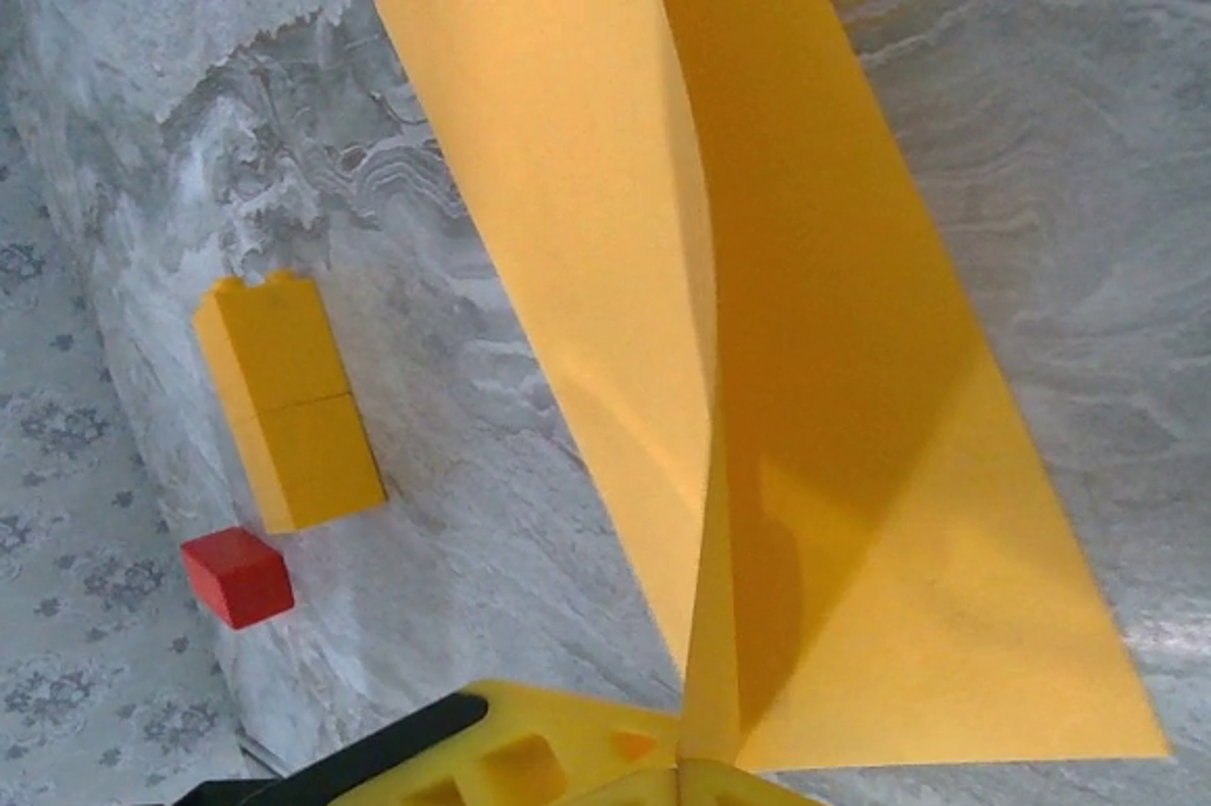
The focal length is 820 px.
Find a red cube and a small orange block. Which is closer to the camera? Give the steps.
Red cube: at (234, 577), depth ≈ 37.7 cm
Small orange block: at (292, 417), depth ≈ 25.7 cm
Compare the depths: 25.7 < 37.7
Closer to the camera: small orange block
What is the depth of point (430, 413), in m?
0.236
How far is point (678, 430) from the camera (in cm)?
16.2
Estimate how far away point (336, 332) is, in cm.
26.4
